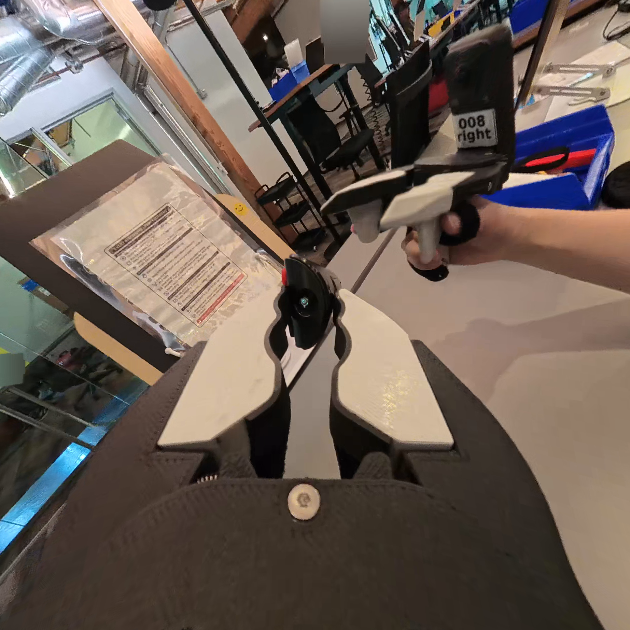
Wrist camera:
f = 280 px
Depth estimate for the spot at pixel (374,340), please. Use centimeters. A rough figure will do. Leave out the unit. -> 9
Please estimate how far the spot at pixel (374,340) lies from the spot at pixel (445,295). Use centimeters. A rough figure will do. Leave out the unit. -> 45
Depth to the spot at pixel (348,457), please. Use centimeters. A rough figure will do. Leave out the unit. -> 38
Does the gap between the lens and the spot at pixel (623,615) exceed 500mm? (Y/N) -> N
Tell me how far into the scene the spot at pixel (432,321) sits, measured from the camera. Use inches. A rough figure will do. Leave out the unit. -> 18
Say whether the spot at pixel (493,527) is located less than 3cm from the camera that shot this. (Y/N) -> N
